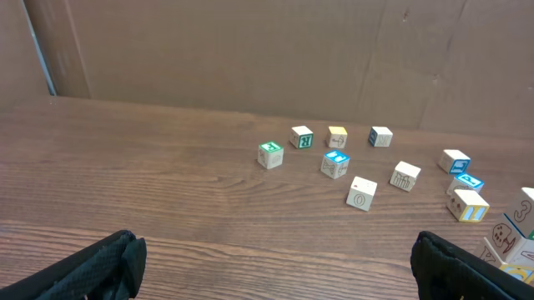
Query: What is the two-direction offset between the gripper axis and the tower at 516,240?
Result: 20.9 cm right / 9.4 cm down
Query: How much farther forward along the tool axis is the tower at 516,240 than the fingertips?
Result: 9.9 cm
